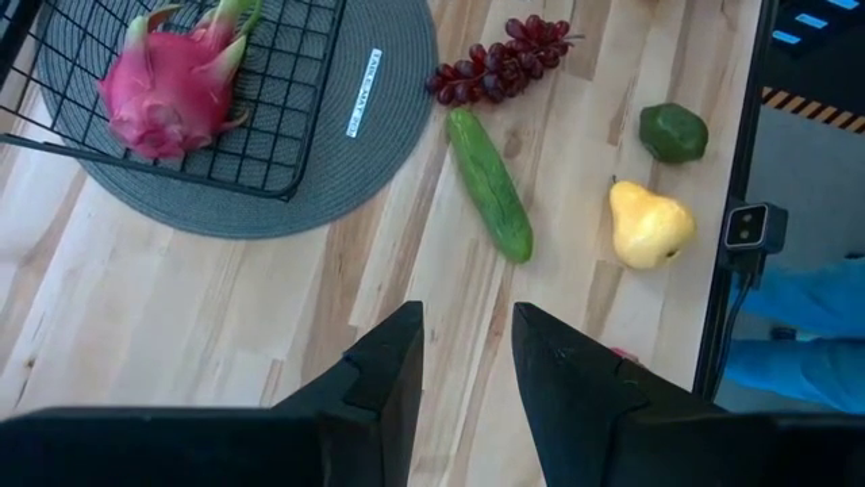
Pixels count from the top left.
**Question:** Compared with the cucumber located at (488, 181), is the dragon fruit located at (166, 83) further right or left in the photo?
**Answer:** left

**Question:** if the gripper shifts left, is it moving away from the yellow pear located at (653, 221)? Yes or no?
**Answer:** yes

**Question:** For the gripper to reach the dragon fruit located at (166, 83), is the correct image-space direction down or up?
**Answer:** up

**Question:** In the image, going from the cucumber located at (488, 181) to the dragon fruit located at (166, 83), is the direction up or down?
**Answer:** up

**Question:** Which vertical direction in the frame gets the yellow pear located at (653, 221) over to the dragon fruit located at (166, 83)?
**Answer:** up

